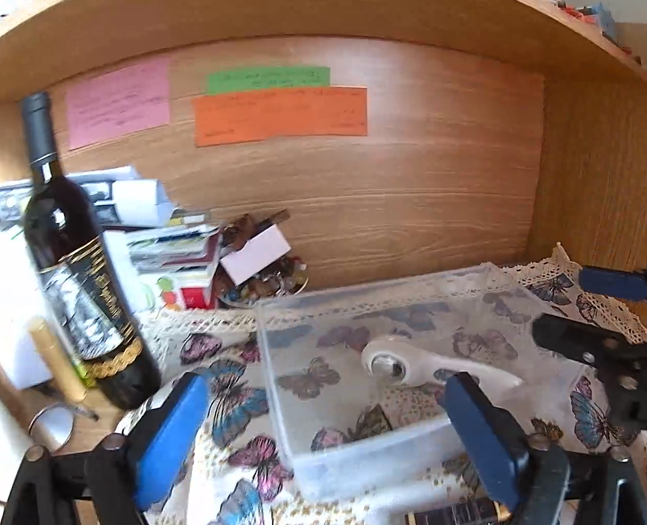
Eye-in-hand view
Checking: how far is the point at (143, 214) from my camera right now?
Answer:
Depth: 25.0 cm.
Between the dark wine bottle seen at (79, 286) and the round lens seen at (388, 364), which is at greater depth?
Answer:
The round lens lies farther out.
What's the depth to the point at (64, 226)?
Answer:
I'd estimate 17.2 cm.
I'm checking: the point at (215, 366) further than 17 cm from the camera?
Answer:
Yes
